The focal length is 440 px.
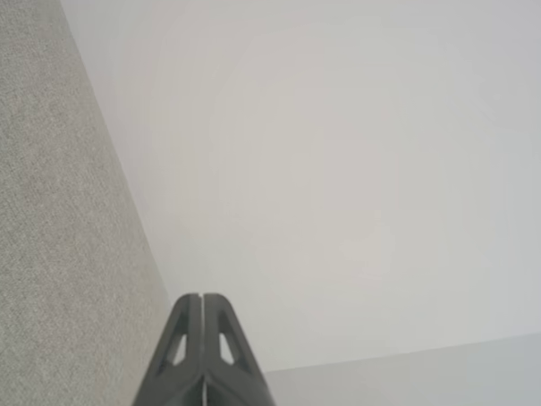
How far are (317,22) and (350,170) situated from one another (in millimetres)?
206

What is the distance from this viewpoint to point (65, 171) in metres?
0.29

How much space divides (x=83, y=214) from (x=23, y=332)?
112mm

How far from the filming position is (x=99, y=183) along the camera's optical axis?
1.143ft

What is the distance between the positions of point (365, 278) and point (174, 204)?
13.19 inches

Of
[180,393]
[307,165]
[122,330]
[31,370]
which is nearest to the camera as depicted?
[180,393]

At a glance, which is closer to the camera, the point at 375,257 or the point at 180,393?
the point at 180,393

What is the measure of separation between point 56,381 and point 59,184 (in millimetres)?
127

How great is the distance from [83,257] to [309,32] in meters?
0.41

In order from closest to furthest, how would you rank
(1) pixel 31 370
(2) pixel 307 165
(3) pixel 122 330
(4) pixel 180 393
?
1. (4) pixel 180 393
2. (1) pixel 31 370
3. (3) pixel 122 330
4. (2) pixel 307 165

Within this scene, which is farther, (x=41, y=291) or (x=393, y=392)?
(x=393, y=392)

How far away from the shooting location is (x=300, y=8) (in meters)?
0.55

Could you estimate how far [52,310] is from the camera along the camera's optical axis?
0.24 m

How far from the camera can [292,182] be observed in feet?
2.21

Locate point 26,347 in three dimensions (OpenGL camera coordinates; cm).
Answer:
(-12.7, -7.5, -20.9)

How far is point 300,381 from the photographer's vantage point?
0.85 meters

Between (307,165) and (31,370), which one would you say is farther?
(307,165)

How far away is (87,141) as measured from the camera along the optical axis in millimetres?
343

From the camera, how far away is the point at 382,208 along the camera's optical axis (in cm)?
68.0

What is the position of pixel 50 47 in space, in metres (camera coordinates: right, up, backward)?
(-0.171, 0.122, -0.326)

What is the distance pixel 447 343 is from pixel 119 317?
637 millimetres

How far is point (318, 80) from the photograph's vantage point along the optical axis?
23.39 inches

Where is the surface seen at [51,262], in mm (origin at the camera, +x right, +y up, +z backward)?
(-132, -35, -247)
